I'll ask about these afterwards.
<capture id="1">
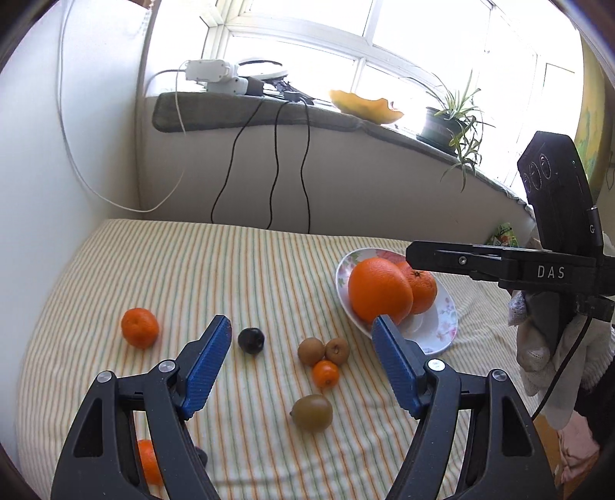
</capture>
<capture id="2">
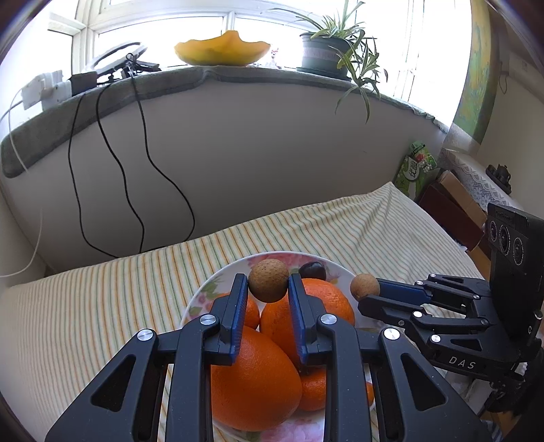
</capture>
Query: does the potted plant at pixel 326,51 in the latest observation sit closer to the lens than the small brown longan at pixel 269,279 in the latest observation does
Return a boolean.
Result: False
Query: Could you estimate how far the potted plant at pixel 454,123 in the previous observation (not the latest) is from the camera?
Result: Close to 45.6 centimetres.
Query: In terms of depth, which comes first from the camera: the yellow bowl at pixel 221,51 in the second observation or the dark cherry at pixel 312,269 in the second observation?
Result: the dark cherry
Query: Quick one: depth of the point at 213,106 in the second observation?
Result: That's 29.4 centimetres.
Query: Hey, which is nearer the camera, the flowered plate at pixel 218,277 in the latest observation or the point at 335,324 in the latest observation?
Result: It's the point at 335,324 in the latest observation.
